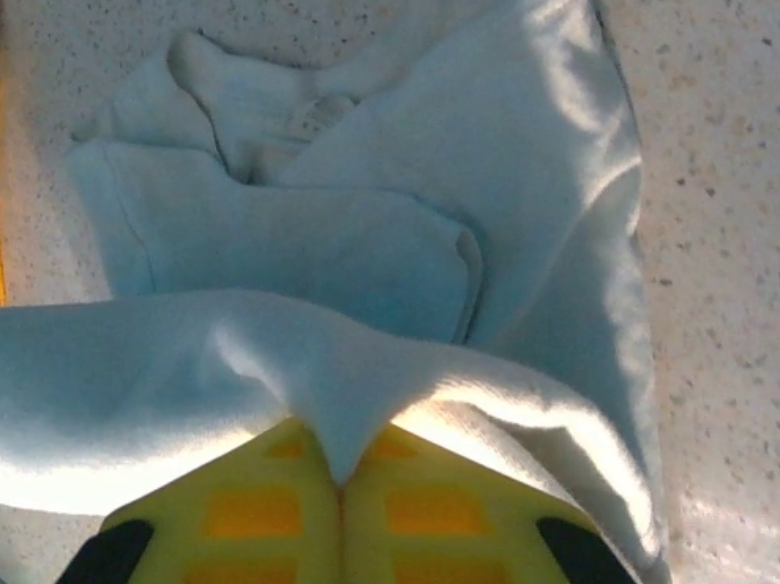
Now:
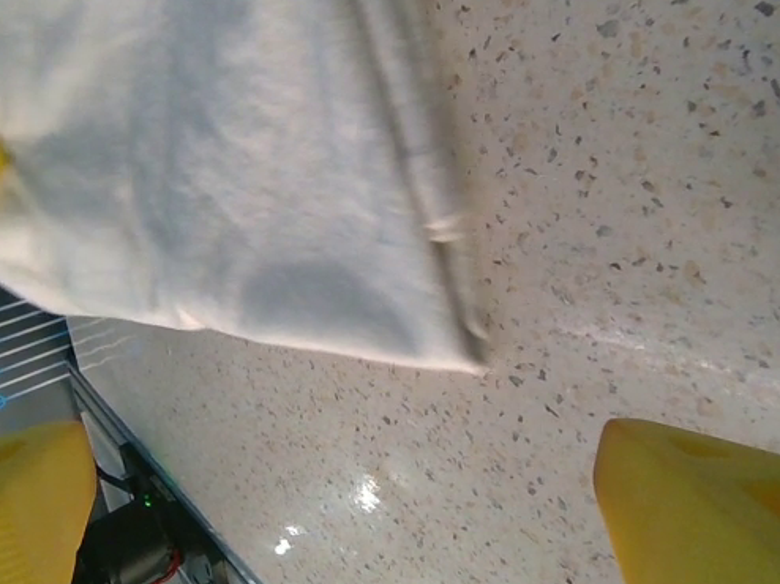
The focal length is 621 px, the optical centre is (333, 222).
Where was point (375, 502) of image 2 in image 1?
out of view
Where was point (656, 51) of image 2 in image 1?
[710, 425]
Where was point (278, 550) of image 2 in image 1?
out of view
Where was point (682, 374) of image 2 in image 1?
out of view
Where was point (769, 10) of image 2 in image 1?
out of view
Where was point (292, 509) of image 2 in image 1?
out of view
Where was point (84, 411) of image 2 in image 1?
out of view
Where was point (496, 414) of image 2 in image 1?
out of view
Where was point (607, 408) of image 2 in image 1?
out of view
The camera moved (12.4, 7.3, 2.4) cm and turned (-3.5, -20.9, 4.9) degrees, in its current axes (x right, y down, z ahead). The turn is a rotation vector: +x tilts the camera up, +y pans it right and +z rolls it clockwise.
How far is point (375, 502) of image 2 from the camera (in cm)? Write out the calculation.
In image 1: out of view, so can't triangulate
Depth ≈ 24.9 cm
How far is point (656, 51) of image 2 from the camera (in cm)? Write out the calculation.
In image 1: (710, 425)
Lens distortion: small
Corrected for the turn = (710, 425) rotated by (3.5, 20.9, -4.9) degrees = (1142, 398)
Parallax in x = 1142 − 656 = 486 px
Pixels from centre = 1142 − 333 = 809 px
Depth = (focal length × move right − pixels from centre × move ahead) / parallax = (621 × 12.4 − 809 × 2.4) / 486 = (7700.4 − 1941.6) / 486 = 5758.8 / 486 = 11.8 cm
